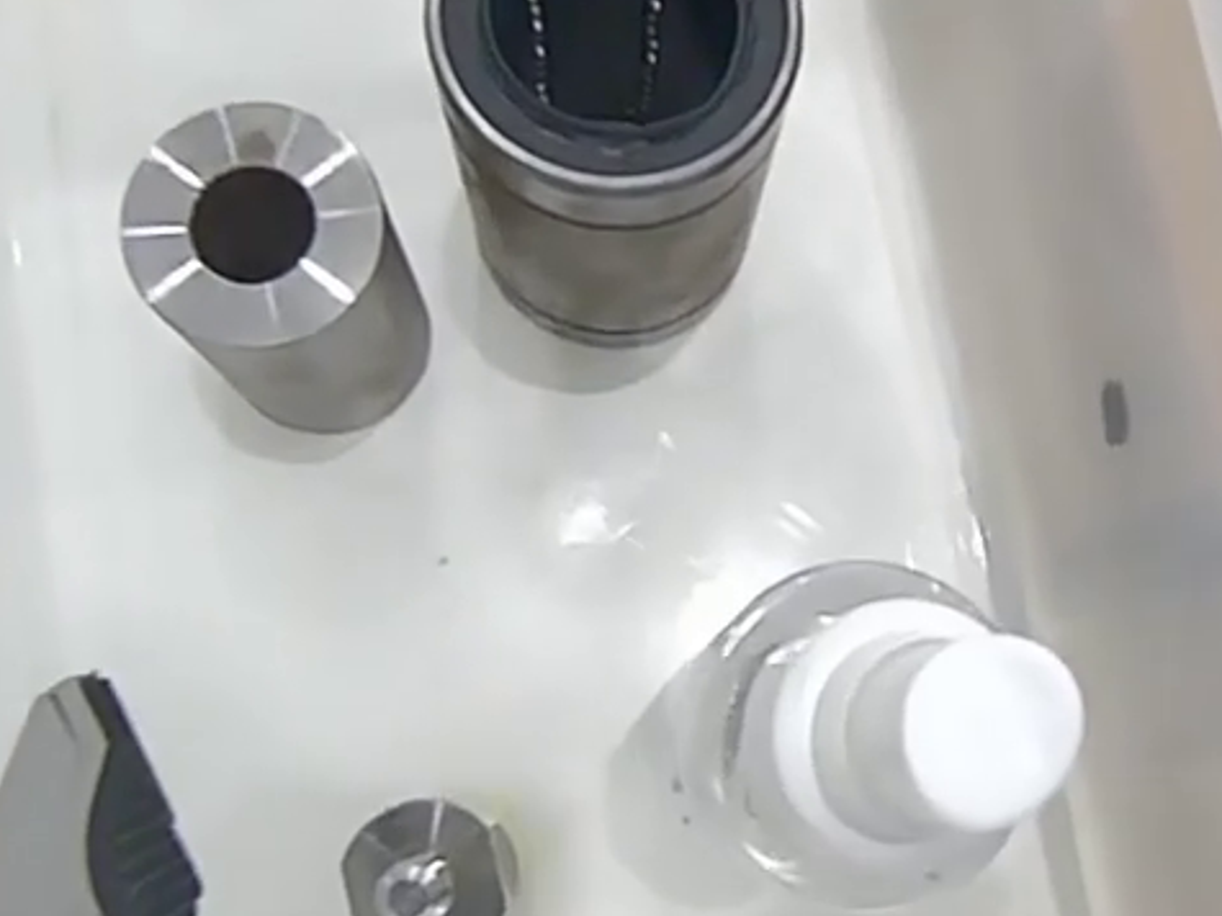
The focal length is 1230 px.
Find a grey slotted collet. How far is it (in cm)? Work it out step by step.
Position in the image: (271, 266)
Endpoints: (198, 351), (375, 175)
Size in pixels = √((375 − 198)² + (351 − 175)²) = 250 px
Actual size ≈ 3.6 cm
Depth = focal length × actual size ÷ size in pixels = 1230 × 3.6 ÷ 250 = 17.7 cm
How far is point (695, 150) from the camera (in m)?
0.166
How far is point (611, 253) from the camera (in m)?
0.186
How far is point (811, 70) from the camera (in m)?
0.243
